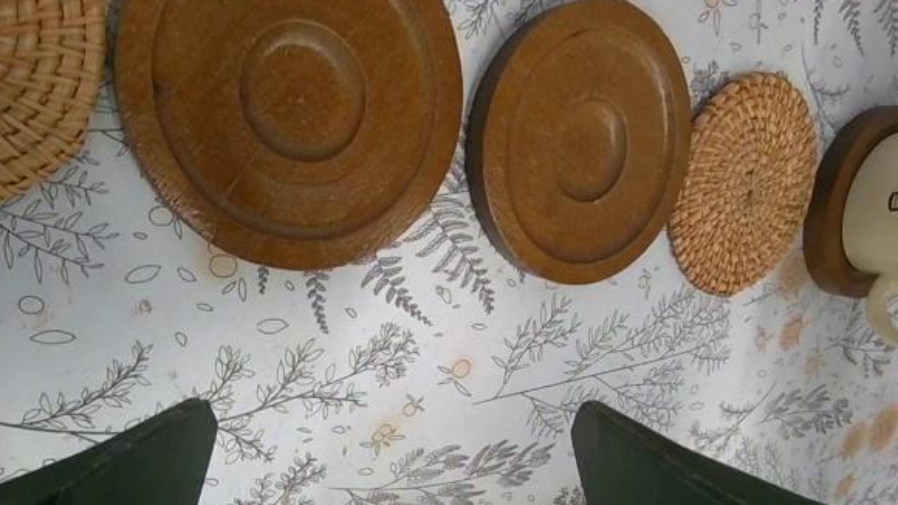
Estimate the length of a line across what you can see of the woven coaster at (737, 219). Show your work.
Real size ~ 10.7 cm
Edge pixels: (719, 295), (772, 75)
Size in pixels = sqrt((772 - 719)**2 + (295 - 75)**2) = 226 px
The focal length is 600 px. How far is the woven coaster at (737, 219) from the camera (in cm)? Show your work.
Depth = focal length * real size / size in pixels = 600 * 10.7 / 226 = 28.4 cm
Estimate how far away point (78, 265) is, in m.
0.176
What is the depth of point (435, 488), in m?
0.263
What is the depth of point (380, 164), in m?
0.201
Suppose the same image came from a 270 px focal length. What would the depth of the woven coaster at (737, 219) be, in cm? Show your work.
Depth = focal length * real size / size in pixels = 270 * 10.7 / 226 = 12.8 cm
